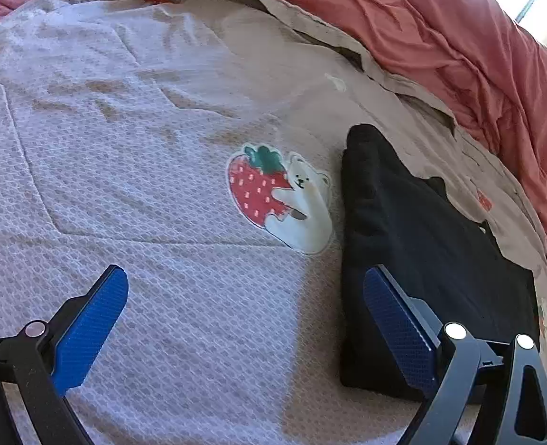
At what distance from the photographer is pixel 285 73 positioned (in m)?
0.29

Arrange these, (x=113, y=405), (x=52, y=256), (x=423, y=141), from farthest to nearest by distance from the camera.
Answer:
1. (x=423, y=141)
2. (x=52, y=256)
3. (x=113, y=405)

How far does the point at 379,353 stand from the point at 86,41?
323 millimetres

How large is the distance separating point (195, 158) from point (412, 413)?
236mm

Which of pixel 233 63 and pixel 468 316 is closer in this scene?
pixel 468 316

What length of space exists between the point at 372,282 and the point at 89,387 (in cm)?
12.3

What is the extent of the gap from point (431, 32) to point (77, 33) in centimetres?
58.5

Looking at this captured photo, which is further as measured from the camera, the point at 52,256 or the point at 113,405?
the point at 52,256

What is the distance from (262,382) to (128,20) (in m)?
0.34

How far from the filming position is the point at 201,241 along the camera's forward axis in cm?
16.0

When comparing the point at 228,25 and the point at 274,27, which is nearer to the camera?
the point at 228,25

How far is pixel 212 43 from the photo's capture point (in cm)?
26.3

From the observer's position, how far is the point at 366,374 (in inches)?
5.39

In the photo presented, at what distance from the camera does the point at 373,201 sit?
203mm

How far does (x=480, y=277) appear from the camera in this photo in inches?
10.00

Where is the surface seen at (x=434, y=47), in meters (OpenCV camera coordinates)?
(0.328, -0.325, 0.432)

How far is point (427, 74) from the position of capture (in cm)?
45.4

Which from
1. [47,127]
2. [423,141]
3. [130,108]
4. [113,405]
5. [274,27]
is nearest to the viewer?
[113,405]

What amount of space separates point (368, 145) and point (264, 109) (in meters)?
0.10

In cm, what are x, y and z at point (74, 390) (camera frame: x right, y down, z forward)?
(-7.9, 7.4, 8.6)

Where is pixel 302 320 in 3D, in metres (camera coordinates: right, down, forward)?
(0.018, 0.057, 0.163)

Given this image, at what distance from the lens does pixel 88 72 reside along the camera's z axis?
6.77 inches

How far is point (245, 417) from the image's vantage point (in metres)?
0.12
